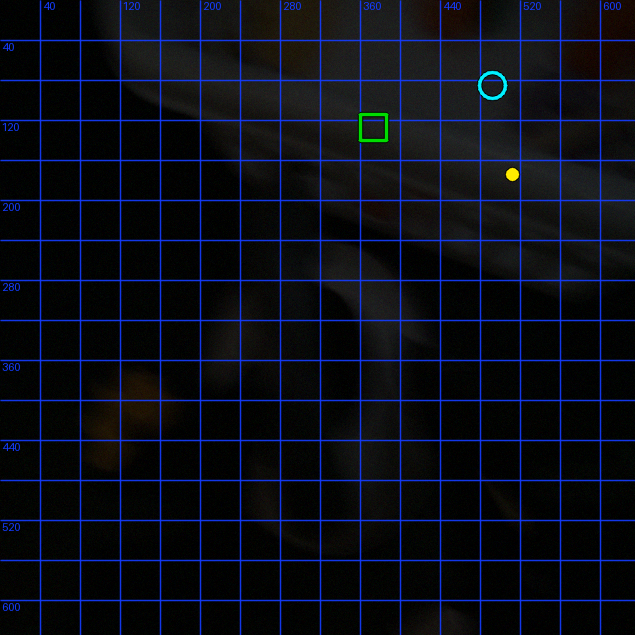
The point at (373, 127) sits 13.4 cm from the camera.
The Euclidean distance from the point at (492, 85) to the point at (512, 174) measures 16.1 cm.
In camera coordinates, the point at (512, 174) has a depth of 12.5 cm.
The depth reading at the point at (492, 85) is 25.4 cm.
